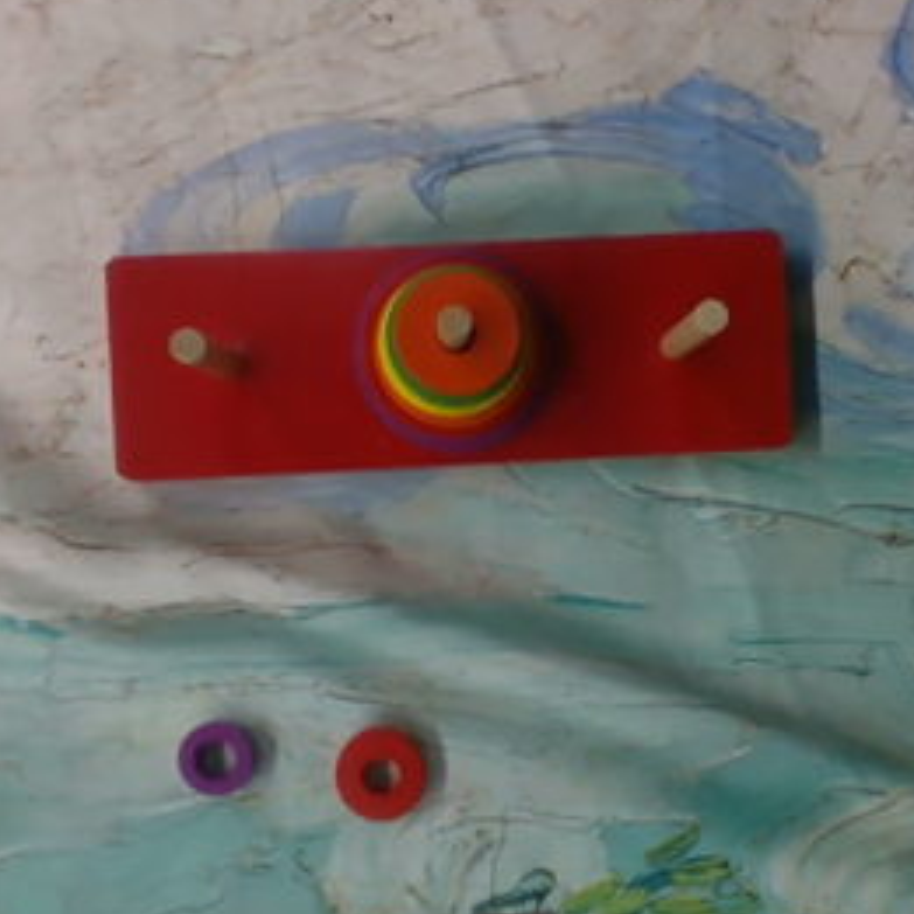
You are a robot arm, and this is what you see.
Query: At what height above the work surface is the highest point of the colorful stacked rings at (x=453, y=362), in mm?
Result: 65 millimeters.
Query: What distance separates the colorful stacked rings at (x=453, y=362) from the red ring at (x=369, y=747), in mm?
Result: 112 millimeters.
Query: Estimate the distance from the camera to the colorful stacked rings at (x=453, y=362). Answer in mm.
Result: 372 millimeters.
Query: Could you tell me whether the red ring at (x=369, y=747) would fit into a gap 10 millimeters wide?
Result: No.
